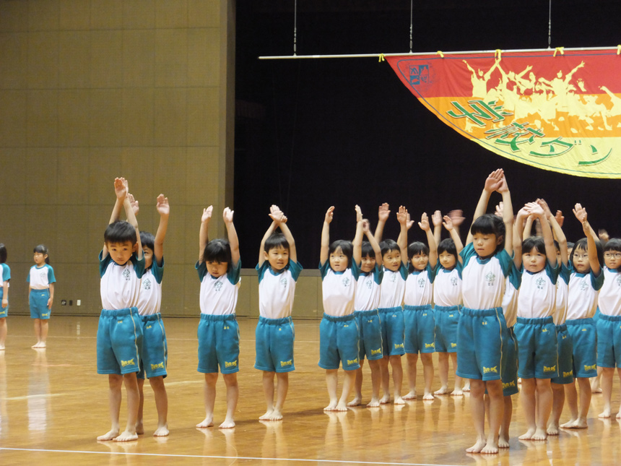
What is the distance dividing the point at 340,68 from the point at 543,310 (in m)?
22.7

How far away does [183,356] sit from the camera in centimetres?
1983

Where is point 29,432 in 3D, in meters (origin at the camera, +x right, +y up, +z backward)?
(-2.13, -1.51, -10.90)

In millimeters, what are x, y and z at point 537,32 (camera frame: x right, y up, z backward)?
(4843, 4281, -30633)

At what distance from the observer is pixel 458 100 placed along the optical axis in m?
25.4

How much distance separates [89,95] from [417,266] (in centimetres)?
1877

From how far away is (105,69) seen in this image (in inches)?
1283

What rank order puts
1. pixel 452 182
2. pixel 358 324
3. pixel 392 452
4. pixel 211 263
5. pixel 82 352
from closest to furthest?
pixel 392 452
pixel 211 263
pixel 358 324
pixel 82 352
pixel 452 182

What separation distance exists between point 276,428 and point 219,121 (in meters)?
20.9

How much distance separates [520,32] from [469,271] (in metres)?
21.8

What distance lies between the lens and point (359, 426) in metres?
11.5

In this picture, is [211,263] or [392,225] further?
[392,225]

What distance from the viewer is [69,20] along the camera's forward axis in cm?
3283

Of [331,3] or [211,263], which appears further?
[331,3]

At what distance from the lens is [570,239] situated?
98.6 feet

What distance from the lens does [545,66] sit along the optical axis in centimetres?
2470

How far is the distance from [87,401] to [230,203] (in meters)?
18.9

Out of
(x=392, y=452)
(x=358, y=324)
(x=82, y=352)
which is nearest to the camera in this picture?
(x=392, y=452)

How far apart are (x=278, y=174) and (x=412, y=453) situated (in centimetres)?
2393

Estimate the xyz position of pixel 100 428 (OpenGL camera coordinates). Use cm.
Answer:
(-165, -153, -1123)

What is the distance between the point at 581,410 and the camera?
37.8 feet

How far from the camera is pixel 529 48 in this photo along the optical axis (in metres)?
30.6

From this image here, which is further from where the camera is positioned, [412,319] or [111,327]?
[412,319]
